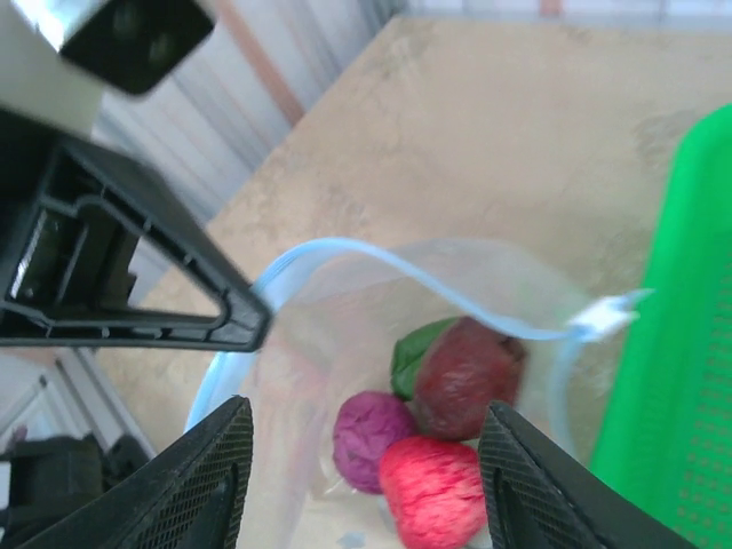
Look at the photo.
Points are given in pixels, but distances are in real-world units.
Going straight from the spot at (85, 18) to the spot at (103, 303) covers 8.5 cm.
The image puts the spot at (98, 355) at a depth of 60.6 cm.
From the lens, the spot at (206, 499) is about 7.7 cm away.
